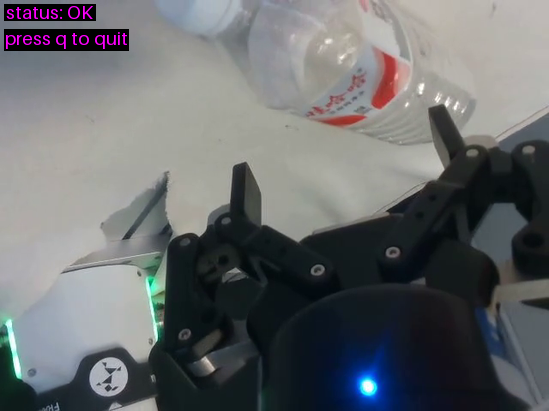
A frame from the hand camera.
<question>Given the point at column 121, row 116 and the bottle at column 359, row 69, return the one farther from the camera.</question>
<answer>the point at column 121, row 116</answer>
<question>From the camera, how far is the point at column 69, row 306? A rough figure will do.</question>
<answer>523 mm</answer>
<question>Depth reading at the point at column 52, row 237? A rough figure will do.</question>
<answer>458 mm</answer>
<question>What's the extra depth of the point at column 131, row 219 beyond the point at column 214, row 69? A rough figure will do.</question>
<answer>197 mm</answer>
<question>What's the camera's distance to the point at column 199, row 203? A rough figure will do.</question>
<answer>507 mm</answer>
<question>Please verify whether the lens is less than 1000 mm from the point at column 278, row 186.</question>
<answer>yes</answer>
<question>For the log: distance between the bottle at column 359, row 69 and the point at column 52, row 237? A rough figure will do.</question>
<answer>336 mm</answer>
